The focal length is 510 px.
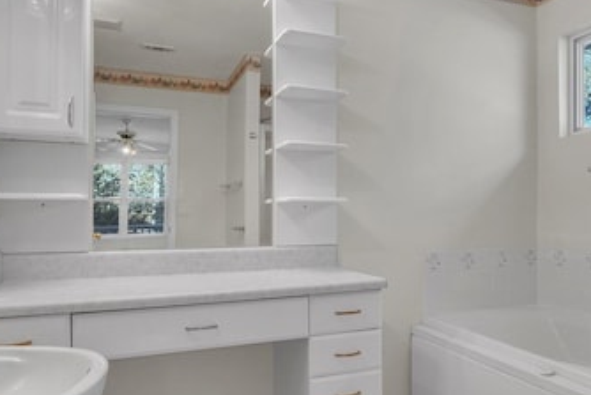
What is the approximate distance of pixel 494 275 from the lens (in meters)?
2.75

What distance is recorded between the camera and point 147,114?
230cm

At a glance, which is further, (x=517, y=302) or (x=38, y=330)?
(x=517, y=302)

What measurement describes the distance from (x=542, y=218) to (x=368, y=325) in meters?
1.52

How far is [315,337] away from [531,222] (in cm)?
168

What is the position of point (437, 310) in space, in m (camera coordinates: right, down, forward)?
(0.77, 0.61, 2.64)

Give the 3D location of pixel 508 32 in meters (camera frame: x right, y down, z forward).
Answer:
(1.25, -0.96, 2.86)

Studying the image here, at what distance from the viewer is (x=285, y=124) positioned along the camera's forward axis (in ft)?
7.96

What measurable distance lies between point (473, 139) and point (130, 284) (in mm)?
1883

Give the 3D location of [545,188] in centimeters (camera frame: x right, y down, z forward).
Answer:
(148, -5, 284)

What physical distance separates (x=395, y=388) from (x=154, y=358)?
118 cm

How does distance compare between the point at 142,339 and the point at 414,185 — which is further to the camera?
the point at 414,185

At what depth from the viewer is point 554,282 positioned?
108 inches

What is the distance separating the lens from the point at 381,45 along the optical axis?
2.62m

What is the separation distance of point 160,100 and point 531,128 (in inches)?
80.8

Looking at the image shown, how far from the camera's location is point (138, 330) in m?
1.71

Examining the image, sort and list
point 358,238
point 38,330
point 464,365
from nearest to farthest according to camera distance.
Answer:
1. point 38,330
2. point 464,365
3. point 358,238

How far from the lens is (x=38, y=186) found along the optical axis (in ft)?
7.06

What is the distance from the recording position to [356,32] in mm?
2580

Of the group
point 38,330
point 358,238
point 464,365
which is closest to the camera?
point 38,330

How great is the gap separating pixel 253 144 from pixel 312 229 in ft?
1.57

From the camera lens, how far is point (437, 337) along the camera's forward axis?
2386 mm

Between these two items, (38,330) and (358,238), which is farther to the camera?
(358,238)
